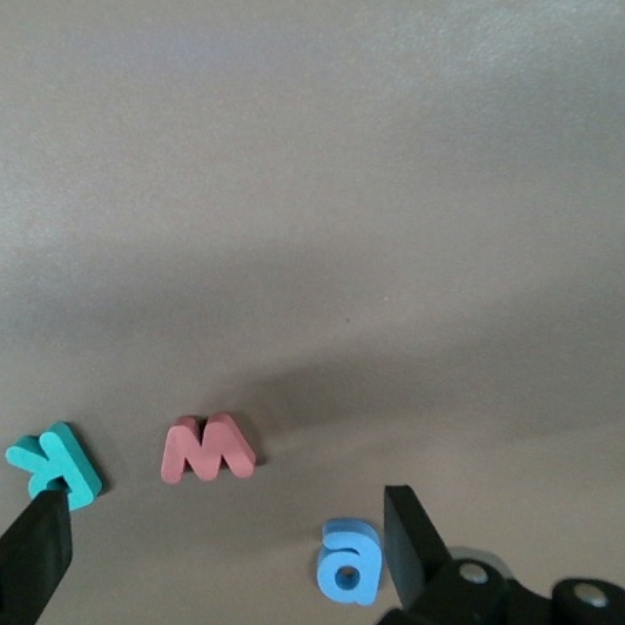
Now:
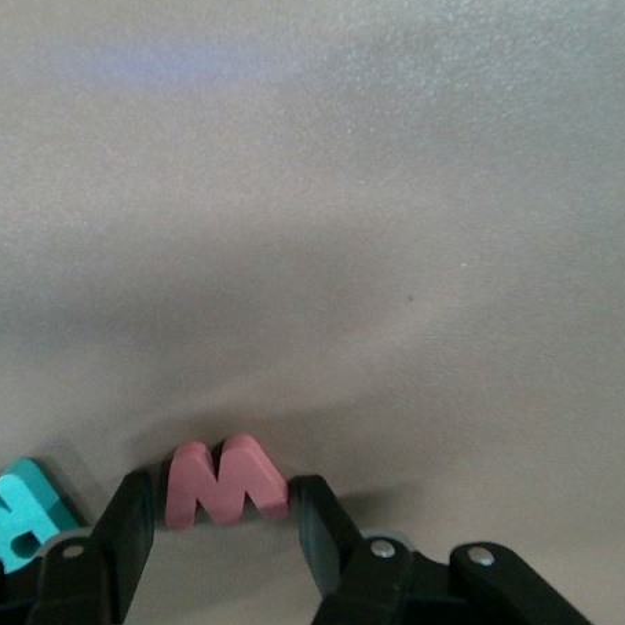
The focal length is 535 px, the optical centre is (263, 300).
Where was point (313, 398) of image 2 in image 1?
[275, 388]
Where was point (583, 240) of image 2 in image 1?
[473, 284]
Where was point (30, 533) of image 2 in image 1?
[62, 477]
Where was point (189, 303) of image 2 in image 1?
[188, 314]
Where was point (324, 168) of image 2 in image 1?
[288, 223]
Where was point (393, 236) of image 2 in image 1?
[336, 274]
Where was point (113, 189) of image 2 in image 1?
[138, 229]
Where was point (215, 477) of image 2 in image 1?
[199, 442]
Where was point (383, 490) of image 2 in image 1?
[325, 461]
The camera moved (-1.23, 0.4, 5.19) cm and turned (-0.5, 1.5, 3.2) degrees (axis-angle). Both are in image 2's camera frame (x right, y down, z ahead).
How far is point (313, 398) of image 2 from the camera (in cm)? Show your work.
Match in image 1: (275, 388)
Lens distortion: small
With the camera's turn undone = (275, 388) rotated by (0.5, -1.5, -3.2) degrees = (266, 383)
Disparity in x = 266 - 313 = -47 px
Pixels from centre = 266 - 263 = 3 px
Depth = (focal length * move right - pixels from centre * move ahead) / disparity = (535 * (-1.23) - 3 * 5.19) / (-47) = (-658.05 - 15.57) / (-47) = -673.62 / (-47) = 14.3 cm
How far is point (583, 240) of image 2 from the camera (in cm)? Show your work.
Match in image 1: (473, 284)
Lens distortion: small
With the camera's turn undone = (473, 284) rotated by (0.5, -1.5, -3.2) degrees = (456, 268)
Disparity in x = 456 - 583 = -127 px
Pixels from centre = 456 - 263 = 193 px
Depth = (focal length * move right - pixels from centre * move ahead) / disparity = (535 * (-1.23) - 193 * 5.19) / (-127) = (-658.05 - 1001.67) / (-127) = -1659.72 / (-127) = 13.1 cm
